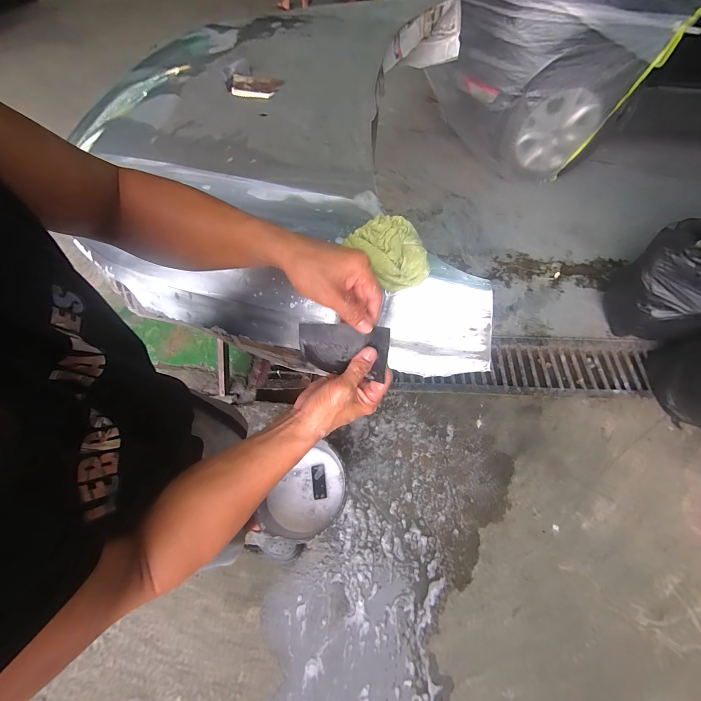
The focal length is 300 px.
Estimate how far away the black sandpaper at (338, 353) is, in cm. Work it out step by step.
Edge pixels: (299, 343), (388, 354)
Actual size ≈ 11.3 cm
Size in pixels = √((388 - 299)² + (354 - 343)²) = 90 px
Distance from the camera = focal length · actual size / size in pixels = 300 · 11.3 / 90 = 37.7 cm
